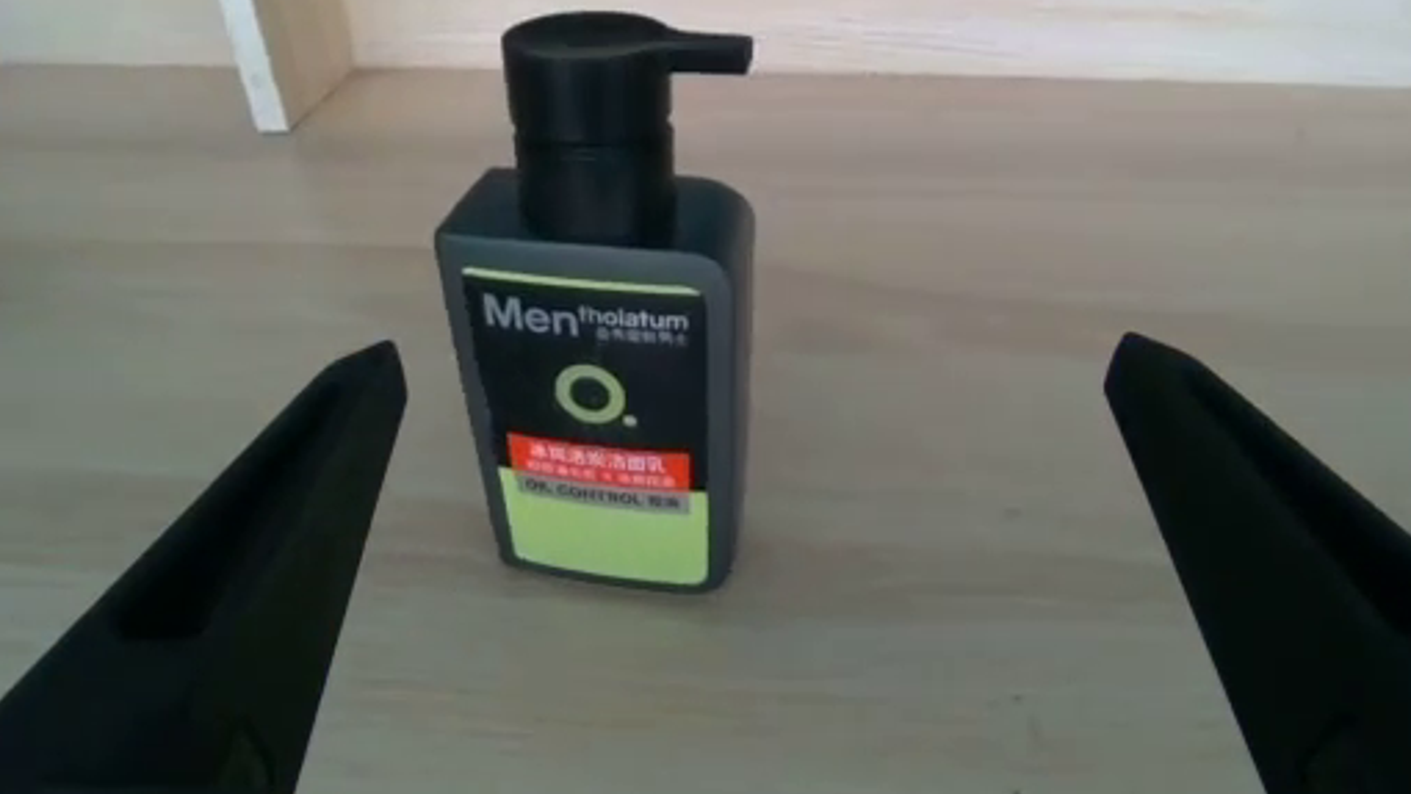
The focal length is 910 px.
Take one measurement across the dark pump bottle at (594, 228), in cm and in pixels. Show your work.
Physical span ≈ 14.0 cm
Endpoints: (594, 15), (594, 579)
Span in pixels = 579 − 15 = 564 px
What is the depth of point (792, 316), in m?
0.343
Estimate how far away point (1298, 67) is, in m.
0.521
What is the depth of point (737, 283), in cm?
19.5
